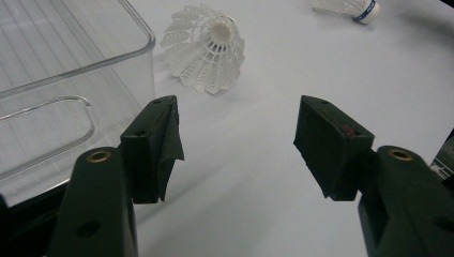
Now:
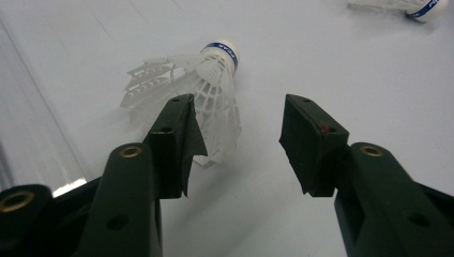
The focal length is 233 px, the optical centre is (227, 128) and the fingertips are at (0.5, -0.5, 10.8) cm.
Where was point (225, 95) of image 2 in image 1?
[228, 52]
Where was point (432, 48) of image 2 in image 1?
[373, 43]
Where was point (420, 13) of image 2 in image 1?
[362, 16]
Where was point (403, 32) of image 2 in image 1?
[353, 29]
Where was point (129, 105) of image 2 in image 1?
[164, 46]
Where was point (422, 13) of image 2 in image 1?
[363, 16]
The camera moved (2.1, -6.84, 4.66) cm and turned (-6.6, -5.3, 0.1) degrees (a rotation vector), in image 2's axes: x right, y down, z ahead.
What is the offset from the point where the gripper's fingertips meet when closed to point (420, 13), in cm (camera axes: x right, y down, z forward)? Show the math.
In image 1: (362, 16)
Lens distortion: small
Corrected for the turn = (362, 16) rotated by (6.6, 5.3, -0.1) degrees = (403, -28)
Disparity in y = -28 - 13 = -41 px
Pixels from centre = -28 - 128 = -156 px
Depth = (focal length * move down - pixels from centre * move ahead) / disparity = (233 * (-6.84) - (-156) * 4.66) / (-41) = (-1593.72 - (-726.96)) / (-41) = -866.76 / (-41) = 21.1 cm
Right of the camera ~ 17.6 cm
Down from the camera ~ -10.6 cm
From the fingertips = (right, down, depth) - fingertips = (17.6, -10.6, 21.1) - (0.5, -0.5, 10.8) = (17.1, -10.1, 10.3) cm
Would the fingertips close on that exact spot? no
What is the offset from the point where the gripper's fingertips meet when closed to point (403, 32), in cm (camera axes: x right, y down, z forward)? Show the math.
In image 1: (353, 29)
Lens distortion: small
Corrected for the turn = (353, 29) rotated by (6.6, 5.3, -0.1) degrees = (391, -12)
Disparity in y = -12 - 32 = -44 px
Pixels from centre = -12 - 128 = -140 px
Depth = (focal length * move down - pixels from centre * move ahead) / disparity = (233 * (-6.84) - (-140) * 4.66) / (-44) = (-1593.72 - (-652.4)) / (-44) = -941.32 / (-44) = 21.4 cm
Right of the camera ~ 16.4 cm
Down from the camera ~ -8.9 cm
From the fingertips = (right, down, depth) - fingertips = (16.4, -8.9, 21.4) - (0.5, -0.5, 10.8) = (15.9, -8.4, 10.6) cm
Would the fingertips close on that exact spot? no
